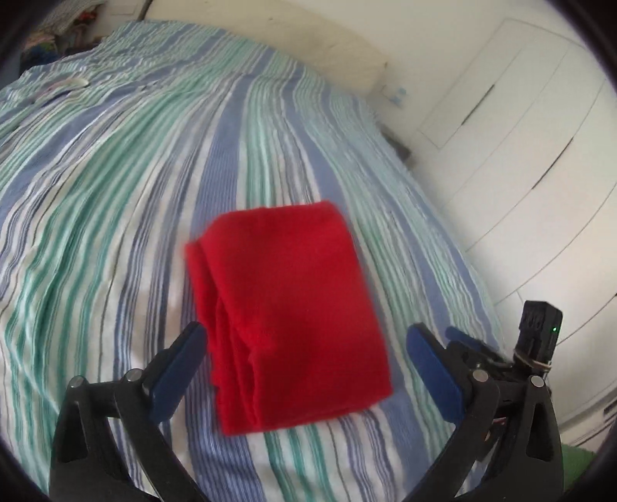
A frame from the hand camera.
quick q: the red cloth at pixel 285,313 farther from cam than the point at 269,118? No
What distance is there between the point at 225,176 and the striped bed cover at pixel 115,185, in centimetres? It comes to 16.4 centimetres.
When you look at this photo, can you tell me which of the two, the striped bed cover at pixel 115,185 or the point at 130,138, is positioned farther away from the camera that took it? The point at 130,138, by depth.
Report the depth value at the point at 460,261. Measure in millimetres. I'd say 575 millimetres.
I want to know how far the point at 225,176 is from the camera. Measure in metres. Estimated at 0.329 metres.
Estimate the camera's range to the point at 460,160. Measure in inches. I'd estimate 52.2 inches.
